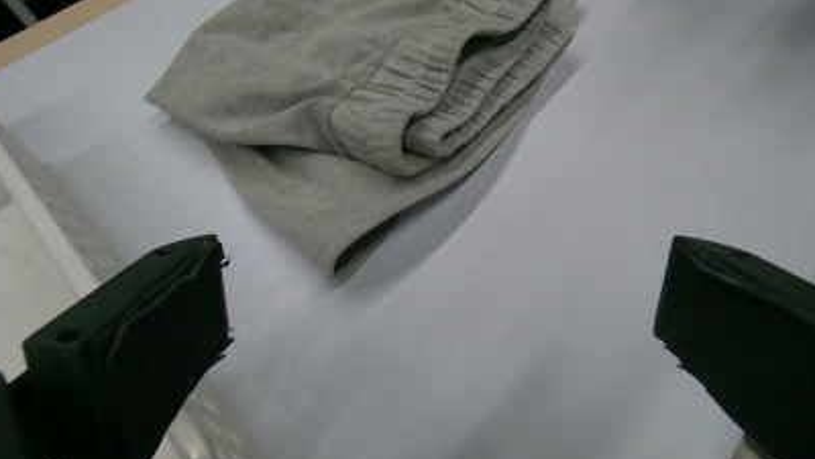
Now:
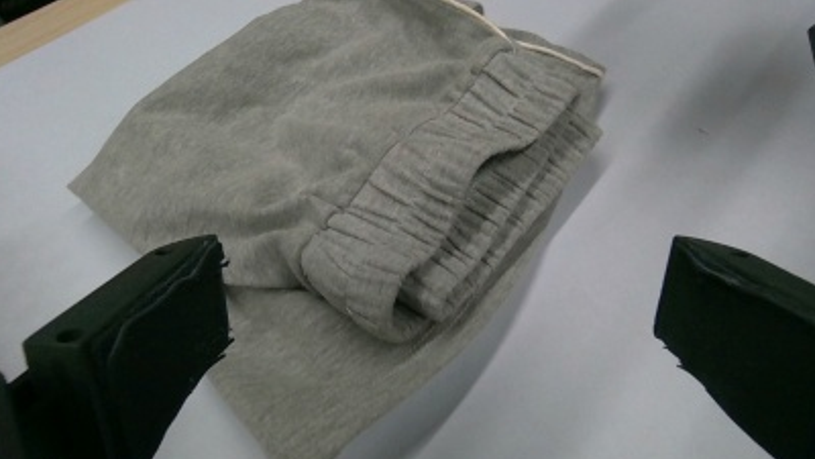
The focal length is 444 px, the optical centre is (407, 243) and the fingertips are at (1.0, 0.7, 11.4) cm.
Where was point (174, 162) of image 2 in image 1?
[229, 66]
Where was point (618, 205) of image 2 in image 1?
[590, 89]
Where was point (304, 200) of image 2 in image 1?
[332, 81]
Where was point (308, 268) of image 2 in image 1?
[336, 123]
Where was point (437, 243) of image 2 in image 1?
[435, 100]
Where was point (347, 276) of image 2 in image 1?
[366, 122]
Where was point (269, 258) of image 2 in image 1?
[307, 122]
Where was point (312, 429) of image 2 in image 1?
[343, 224]
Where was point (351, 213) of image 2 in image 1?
[368, 88]
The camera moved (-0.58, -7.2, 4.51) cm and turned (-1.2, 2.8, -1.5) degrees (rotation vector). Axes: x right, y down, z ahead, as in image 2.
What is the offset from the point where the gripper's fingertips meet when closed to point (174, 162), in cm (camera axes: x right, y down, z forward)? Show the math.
Same point in image 1: (229, 66)
Lens distortion: small
With the camera's turn undone = (229, 66) rotated by (1.2, -2.8, 1.5) degrees = (207, 46)
Disparity in y = 46 - 162 = -116 px
Pixels from centre = 46 - 243 = -197 px
Depth = (focal length · move down - pixels from centre · move ahead) / disparity = (444 · (-7.2) - (-197) · 4.51) / (-116) = (-3196.8 - (-888.47)) / (-116) = -2308.33 / (-116) = 19.9 cm
Right of the camera ≈ -10.6 cm
Down from the camera ≈ -3.7 cm
From the fingertips = (right, down, depth) - fingertips = (-10.6, -3.7, 19.9) - (1.0, 0.7, 11.4) = (-11.6, -4.4, 8.5) cm
Between the fingers? no
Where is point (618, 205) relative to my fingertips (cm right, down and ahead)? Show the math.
Same point in image 1: (590, 89)
Lens distortion: small
With the camera's turn undone = (590, 89) rotated by (1.2, -2.8, 1.5) degrees = (570, 86)
Disparity in y = 86 - 205 = -119 px
Pixels from centre = 86 - 243 = -157 px
Depth = (focal length · move down - pixels from centre · move ahead) / disparity = (444 · (-7.2) - (-157) · 4.51) / (-119) = (-3196.8 - (-708.07)) / (-119) = -2488.73 / (-119) = 20.9 cm
Right of the camera = (x - centre x) · depth / focal length = (618 - 407) · 20.9 / 444 = 9.9 cm
Down from the camera = (y - centre y) · depth / focal length = (205 - 243) · 20.9 / 444 = -1.8 cm
From the fingertips = (right, down, depth) - fingertips = (9.9, -1.8, 20.9) - (1.0, 0.7, 11.4) = (8.9, -2.5, 9.5) cm
Between the fingers? no
